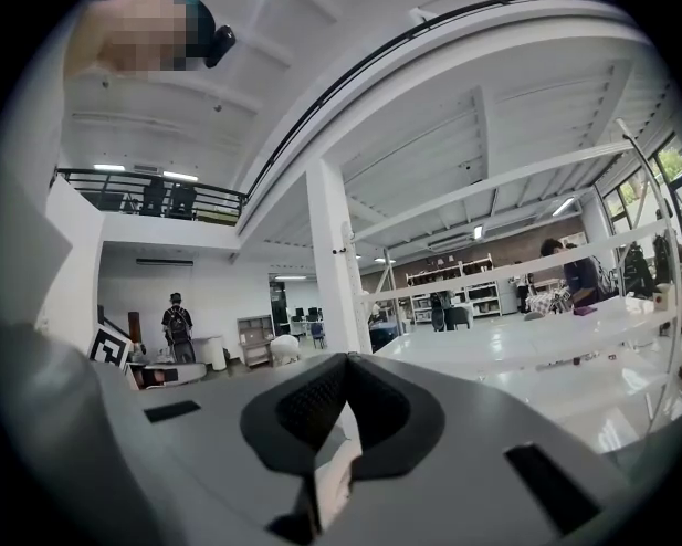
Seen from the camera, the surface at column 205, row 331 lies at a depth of 10.2 feet.
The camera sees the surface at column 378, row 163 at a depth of 5.6 feet.
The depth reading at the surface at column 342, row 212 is 4.2 feet.
